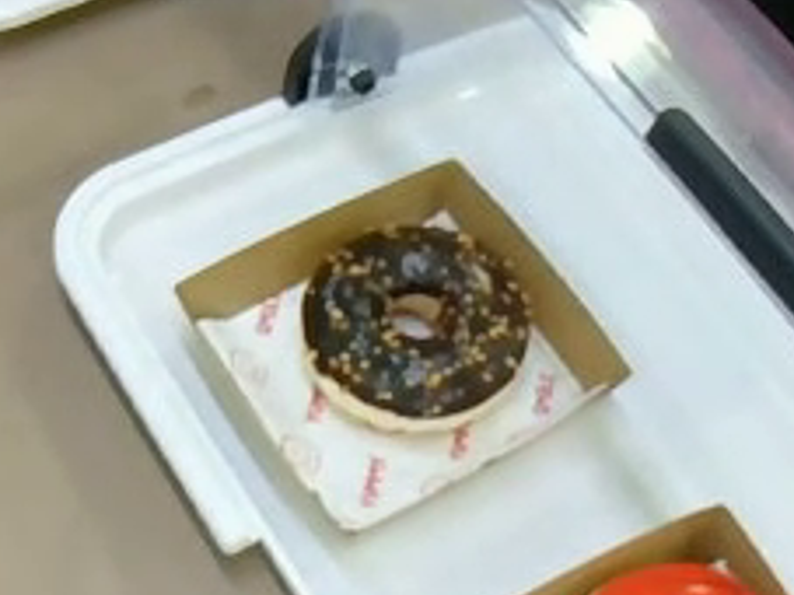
Q1. Would a 2 inches slot accommodate the chocolate donut seen at 414,309 widthwise?
A1. No.

Q2. Tell me how far into the scene the chocolate donut seen at 414,309 sits, measured from the camera. Answer in inches.
A2. 20.1 inches.

